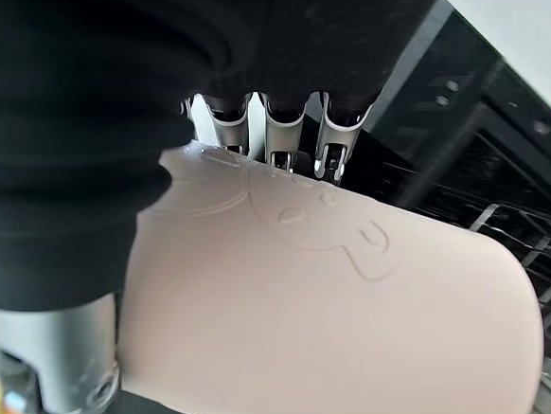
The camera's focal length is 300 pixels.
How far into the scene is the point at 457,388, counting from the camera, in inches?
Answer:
That's 3.3 in.
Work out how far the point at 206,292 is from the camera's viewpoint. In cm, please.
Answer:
Close to 8.1 cm.
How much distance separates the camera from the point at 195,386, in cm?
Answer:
It's roughly 8.0 cm from the lens.
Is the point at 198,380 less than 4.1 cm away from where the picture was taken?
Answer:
No
